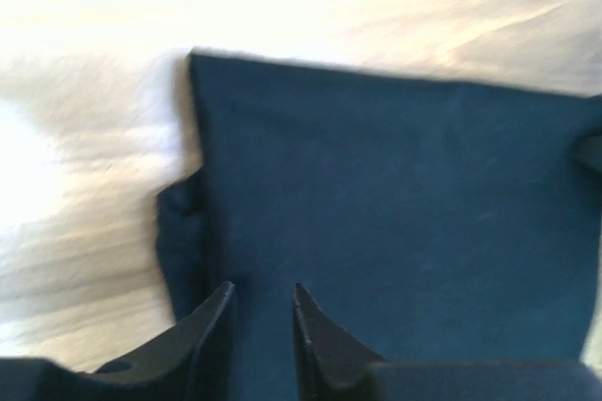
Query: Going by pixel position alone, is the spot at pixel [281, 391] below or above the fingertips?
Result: Below.
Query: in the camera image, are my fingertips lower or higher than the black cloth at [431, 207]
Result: Lower.
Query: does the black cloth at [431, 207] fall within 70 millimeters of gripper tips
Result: Nope.
